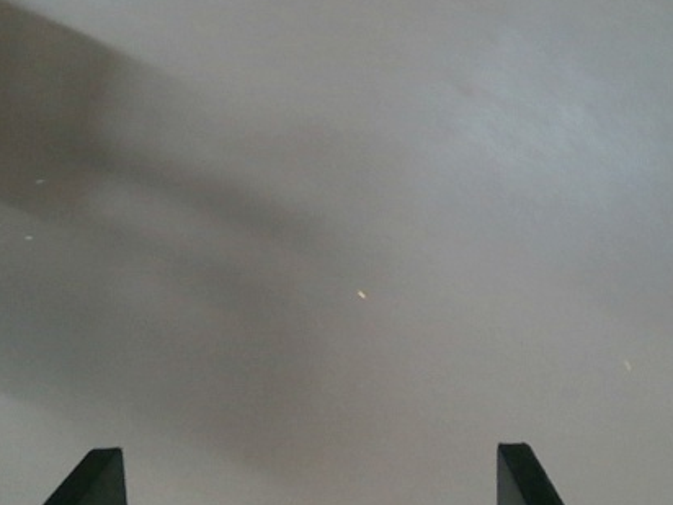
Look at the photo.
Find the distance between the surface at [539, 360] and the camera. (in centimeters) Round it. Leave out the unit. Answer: 57
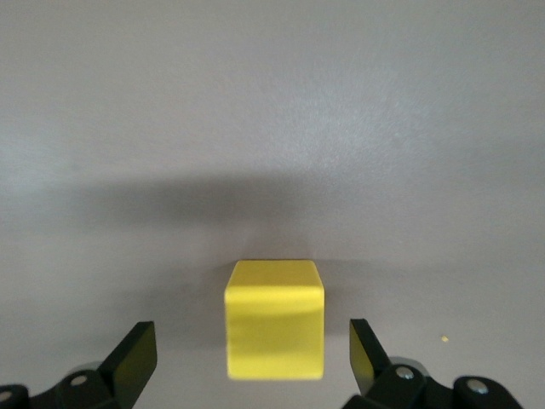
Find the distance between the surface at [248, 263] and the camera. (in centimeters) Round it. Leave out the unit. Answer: 20
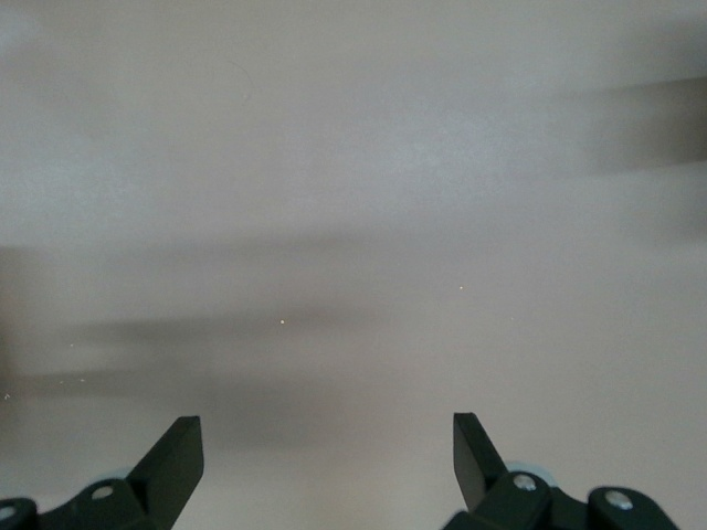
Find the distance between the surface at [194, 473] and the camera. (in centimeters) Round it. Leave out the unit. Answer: 14
